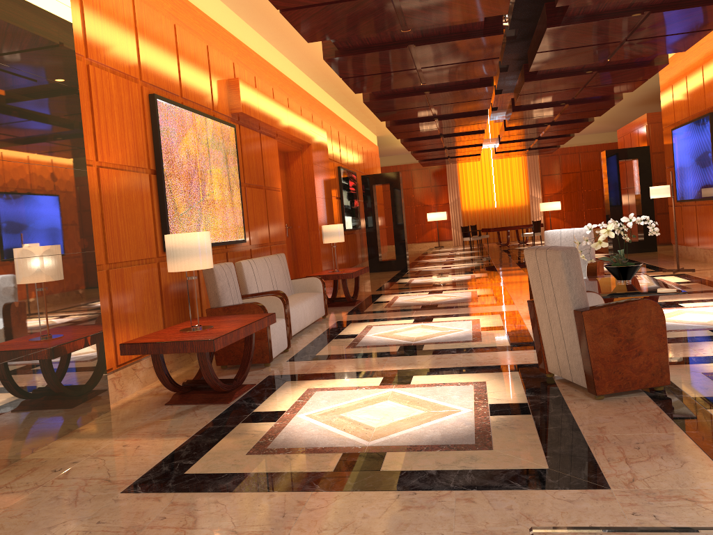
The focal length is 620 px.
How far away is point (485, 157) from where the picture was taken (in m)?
26.4

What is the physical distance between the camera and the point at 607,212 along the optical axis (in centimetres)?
1496

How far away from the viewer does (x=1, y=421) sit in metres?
3.55

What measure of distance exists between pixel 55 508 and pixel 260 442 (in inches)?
43.8

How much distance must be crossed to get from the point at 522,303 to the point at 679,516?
19.4 ft

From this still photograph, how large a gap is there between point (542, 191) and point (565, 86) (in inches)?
634

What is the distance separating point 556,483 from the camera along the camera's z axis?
8.93 ft

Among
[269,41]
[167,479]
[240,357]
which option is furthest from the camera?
[269,41]

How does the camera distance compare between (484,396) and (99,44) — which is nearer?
(484,396)

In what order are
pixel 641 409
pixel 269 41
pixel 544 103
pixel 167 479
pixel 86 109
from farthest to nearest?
pixel 544 103 > pixel 269 41 > pixel 86 109 > pixel 641 409 > pixel 167 479

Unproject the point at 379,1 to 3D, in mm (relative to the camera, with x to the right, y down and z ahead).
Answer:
(212, -2252, 5767)

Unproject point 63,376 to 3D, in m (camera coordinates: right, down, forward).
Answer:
(-1.95, 0.89, 4.11)

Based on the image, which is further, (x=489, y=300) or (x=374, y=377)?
(x=489, y=300)

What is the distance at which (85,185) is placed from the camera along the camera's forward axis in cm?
452

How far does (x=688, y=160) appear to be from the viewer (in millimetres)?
11407

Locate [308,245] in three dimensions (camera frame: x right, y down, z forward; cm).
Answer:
(-86, 5, 1102)

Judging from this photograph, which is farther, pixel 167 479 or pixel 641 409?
pixel 641 409

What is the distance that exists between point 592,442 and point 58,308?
339 centimetres

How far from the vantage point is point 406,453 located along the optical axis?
127 inches

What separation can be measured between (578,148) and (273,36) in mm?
19517

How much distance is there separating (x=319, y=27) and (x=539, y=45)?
310 centimetres

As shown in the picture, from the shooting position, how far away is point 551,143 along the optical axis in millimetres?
19562

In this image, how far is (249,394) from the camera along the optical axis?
4713mm
